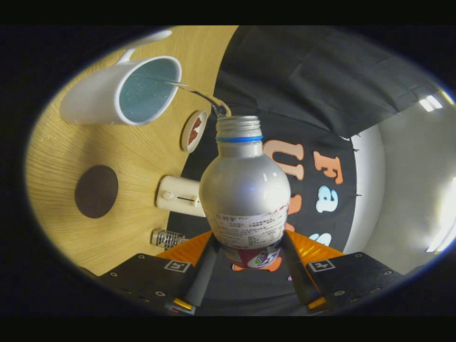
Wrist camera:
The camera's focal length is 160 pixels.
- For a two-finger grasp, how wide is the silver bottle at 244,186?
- 6.1 cm
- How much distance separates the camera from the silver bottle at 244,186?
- 8.9 cm
